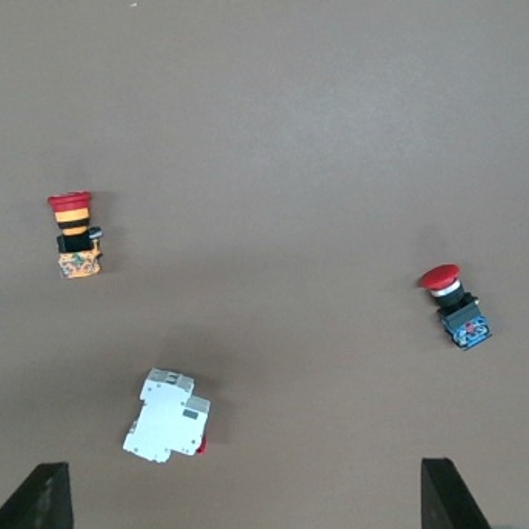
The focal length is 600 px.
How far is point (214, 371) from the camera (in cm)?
59.1
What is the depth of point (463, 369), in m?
0.60
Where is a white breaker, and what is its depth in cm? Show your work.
Location: (166, 419)
Edge pixels: (157, 462), (186, 376)
Span in the image = sqrt((186 - 157)^2 + (462 - 376)^2) = 91 px
Real span: about 8.5 cm
Distance from the camera = focal length * real span / span in the image = 600 * 8.5 / 91 = 56.0 cm
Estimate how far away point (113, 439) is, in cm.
59.5
